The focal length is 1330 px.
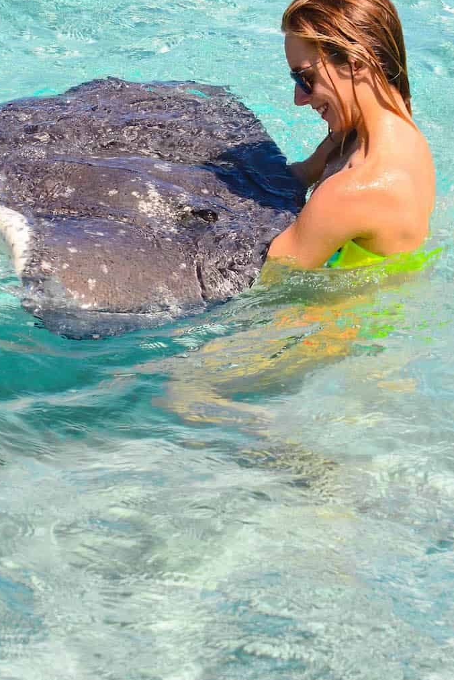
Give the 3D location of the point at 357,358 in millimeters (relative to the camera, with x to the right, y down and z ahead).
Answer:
(441, 61, 4521)

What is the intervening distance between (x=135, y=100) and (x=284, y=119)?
1119 mm

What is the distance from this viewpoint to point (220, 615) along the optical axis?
342cm

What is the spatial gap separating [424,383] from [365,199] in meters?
0.64

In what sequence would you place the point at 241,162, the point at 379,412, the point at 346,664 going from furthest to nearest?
the point at 241,162 > the point at 379,412 > the point at 346,664

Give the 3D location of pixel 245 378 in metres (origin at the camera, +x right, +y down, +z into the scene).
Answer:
(0.06, 0.12, 4.37)

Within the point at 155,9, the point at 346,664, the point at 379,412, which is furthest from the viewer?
the point at 155,9

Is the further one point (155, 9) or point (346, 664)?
point (155, 9)

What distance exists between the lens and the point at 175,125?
207 inches

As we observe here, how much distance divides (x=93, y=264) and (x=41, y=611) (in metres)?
1.39

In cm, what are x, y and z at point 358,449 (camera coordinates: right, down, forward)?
(40, 33, 409)

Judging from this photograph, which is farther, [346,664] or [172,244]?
[172,244]

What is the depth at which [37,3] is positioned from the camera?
23.7ft

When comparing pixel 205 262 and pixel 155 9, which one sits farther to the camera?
pixel 155 9

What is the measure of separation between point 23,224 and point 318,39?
1.19m

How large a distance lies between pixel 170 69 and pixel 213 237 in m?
2.22

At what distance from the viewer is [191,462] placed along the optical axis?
3.99 meters

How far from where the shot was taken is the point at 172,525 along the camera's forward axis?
3.72 m

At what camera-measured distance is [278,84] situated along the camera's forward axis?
259 inches

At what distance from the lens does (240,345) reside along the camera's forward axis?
4.49 metres

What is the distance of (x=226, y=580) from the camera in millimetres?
3537

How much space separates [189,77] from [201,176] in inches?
68.6

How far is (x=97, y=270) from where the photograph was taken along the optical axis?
14.5ft
